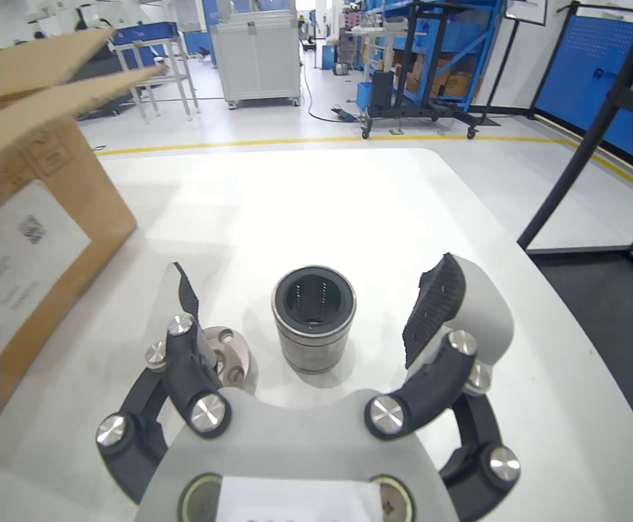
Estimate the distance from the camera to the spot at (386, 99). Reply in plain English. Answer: 2.12 metres from the camera.
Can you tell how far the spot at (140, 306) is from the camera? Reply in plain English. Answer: 0.23 metres.
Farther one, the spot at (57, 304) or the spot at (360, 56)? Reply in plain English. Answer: The spot at (360, 56).
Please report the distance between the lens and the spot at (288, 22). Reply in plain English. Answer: About 2.42 metres from the camera.
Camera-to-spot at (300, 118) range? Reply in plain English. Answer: Approximately 2.58 metres.
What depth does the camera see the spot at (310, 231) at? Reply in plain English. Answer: The camera is 0.29 metres from the spot at (310, 231).
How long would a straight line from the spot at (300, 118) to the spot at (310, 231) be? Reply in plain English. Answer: Just about 2.71 metres.
